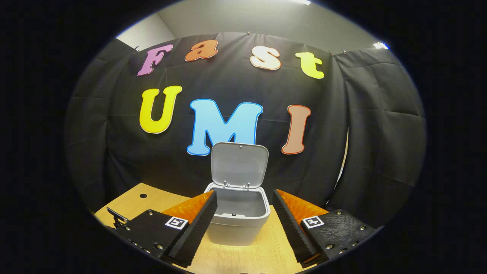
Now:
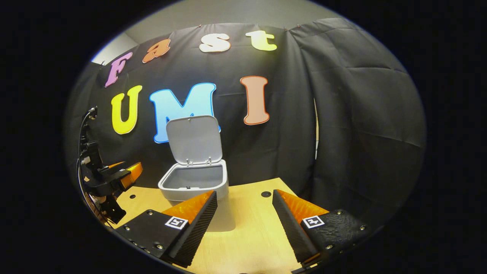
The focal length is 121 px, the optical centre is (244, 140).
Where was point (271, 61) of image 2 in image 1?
[317, 90]
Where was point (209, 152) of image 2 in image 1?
[249, 178]
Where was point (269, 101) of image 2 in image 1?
[307, 133]
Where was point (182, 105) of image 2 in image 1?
[225, 121]
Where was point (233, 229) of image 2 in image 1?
[250, 245]
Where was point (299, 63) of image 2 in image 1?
[341, 96]
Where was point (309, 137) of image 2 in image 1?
[334, 171]
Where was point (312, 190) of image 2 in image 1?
hidden
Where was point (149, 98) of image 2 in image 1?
[189, 105]
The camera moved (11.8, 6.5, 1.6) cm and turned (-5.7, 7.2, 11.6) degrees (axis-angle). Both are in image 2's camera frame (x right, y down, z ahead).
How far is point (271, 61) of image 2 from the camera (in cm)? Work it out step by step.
Match in image 1: (317, 90)
Lens distortion: too large to triangulate
Estimated depth ~ 55.5 cm
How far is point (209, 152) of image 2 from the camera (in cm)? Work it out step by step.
Match in image 1: (249, 178)
Lens distortion: too large to triangulate
Estimated depth ~ 41.5 cm
